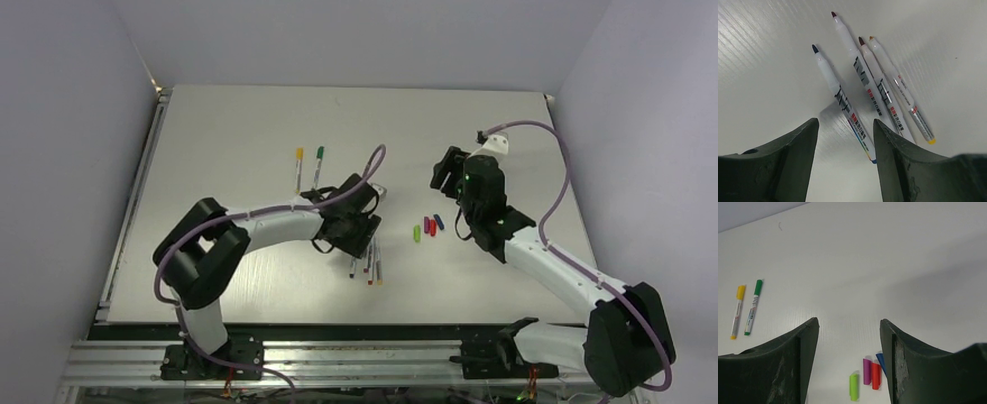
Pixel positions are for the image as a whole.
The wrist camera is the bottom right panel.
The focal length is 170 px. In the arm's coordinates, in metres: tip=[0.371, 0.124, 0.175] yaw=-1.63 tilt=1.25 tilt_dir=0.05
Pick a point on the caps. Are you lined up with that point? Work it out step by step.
Caps: at (867, 374)
Spot straight below the gripper: (881, 341)
Offset right in the picture ~ -0.026 m
Offset up in the picture ~ -0.056 m
Picture right, in the arm's axes = (cos(yaw), sin(yaw)) = (cos(-1.63), sin(-1.63)) = (-0.059, -0.998)
Picture up, in the arm's axes = (-sin(yaw), cos(yaw)) = (0.998, -0.059)
Move = offset right * picture right + offset up * picture up = -0.026 * (-0.059, -0.998) + (-0.056) * (0.998, -0.059) = (-0.054, 0.029) m
Goal = tip + move = (0.371, 0.124) + (-0.054, 0.029) = (0.317, 0.153) m
Length of the move = sqrt((-0.054)**2 + 0.029**2) = 0.061 m
Lined up (within 0.02 m)? 0.061 >= 0.02, so no
